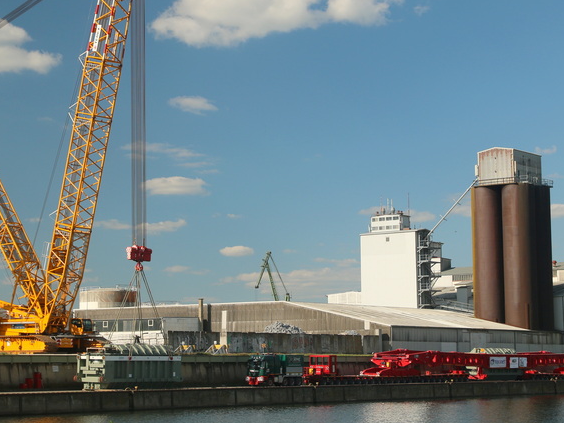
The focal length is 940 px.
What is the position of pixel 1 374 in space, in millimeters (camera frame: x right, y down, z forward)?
(-21403, 12447, 70878)

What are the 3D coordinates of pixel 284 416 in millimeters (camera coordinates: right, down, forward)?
(151, 14419, 66446)

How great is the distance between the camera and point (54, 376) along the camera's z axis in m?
75.0

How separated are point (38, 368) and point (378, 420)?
2737 cm

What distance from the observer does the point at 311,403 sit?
78.9 meters

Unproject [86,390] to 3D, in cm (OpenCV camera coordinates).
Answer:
(-1469, 1345, 7012)

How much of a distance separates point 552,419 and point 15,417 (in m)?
37.8

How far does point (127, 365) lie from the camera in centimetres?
7359

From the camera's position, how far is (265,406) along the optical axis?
74.5 meters

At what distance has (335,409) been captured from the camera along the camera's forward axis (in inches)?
2928

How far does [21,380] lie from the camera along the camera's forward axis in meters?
72.1

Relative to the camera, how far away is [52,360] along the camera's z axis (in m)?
75.5

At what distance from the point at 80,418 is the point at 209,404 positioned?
13.3 metres

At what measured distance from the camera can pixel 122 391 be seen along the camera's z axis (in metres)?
66.3

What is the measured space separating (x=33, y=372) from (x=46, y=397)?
1344cm

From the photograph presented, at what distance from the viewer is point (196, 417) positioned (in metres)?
62.8

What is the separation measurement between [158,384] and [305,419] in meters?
16.4
